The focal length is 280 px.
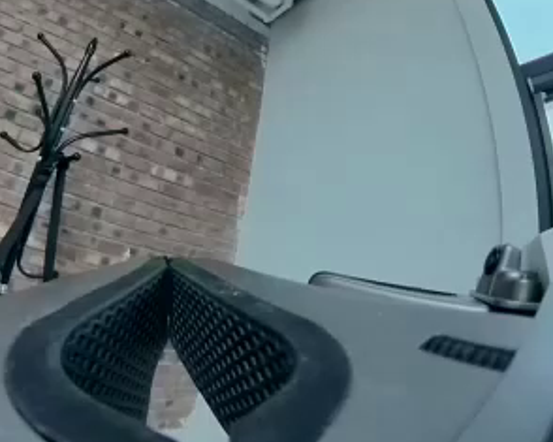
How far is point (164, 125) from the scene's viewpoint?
1108 millimetres

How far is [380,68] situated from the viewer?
1112 mm

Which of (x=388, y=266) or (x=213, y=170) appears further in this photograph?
(x=213, y=170)

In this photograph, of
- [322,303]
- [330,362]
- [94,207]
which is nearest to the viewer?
[330,362]

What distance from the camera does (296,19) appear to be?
1.45 m

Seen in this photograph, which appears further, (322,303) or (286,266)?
(286,266)

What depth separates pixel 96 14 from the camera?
814mm

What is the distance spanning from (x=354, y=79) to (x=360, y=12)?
0.38m

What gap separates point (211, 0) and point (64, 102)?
3.907 ft

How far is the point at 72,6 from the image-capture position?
729mm

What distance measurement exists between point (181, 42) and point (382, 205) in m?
1.14

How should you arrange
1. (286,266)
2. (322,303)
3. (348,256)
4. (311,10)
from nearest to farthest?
1. (322,303)
2. (348,256)
3. (286,266)
4. (311,10)

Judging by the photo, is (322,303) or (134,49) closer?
(322,303)

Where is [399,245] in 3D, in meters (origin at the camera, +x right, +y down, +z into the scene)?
(0.399, 0.090, 1.000)

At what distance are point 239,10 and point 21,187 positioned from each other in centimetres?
153.9

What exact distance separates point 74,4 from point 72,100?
646 millimetres

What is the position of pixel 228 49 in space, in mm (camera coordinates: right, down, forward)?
(-210, -919, 1357)

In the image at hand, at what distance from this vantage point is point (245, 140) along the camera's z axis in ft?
4.75

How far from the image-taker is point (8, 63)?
59.7 cm

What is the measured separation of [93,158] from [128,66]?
44.7cm

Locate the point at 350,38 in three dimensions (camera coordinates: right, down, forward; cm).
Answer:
(40.9, -80.9, 121.3)

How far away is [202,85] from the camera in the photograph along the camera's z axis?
124.1cm

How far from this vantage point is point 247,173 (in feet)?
4.80
